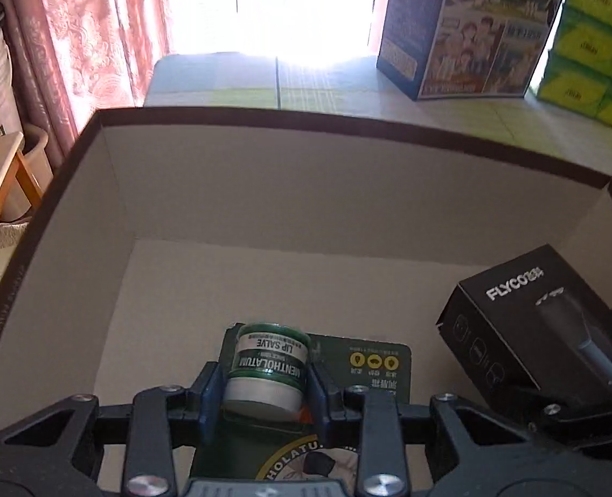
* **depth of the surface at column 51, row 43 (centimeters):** 100.1
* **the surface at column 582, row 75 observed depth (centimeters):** 47.4
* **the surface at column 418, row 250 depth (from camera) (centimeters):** 28.6
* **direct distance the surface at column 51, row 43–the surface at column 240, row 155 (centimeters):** 127.3
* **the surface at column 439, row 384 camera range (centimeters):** 23.7
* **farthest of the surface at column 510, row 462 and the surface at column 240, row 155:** surface at column 240, row 155
